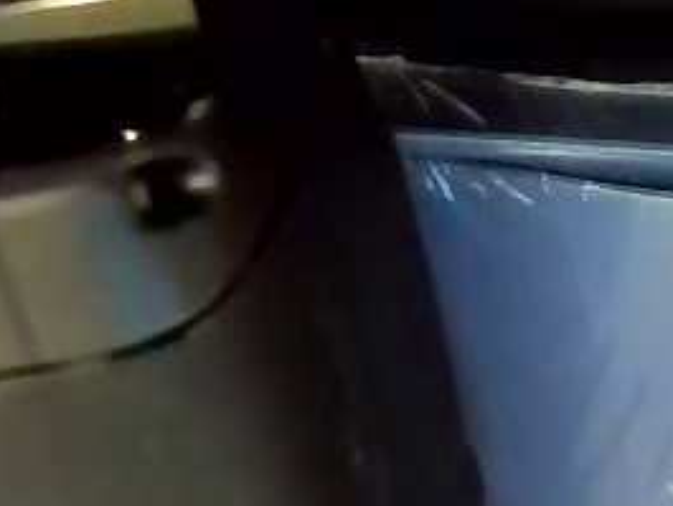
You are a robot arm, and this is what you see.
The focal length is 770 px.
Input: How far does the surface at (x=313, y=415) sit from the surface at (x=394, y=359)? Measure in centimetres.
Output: Approx. 1.1 cm
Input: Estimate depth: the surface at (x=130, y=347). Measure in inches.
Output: Approx. 2.1 in
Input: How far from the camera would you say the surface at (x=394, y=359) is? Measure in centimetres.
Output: Approx. 6.5 cm
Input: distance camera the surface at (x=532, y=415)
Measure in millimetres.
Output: Approx. 81 mm
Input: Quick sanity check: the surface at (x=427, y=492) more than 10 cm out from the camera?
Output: No
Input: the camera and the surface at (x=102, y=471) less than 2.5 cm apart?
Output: No
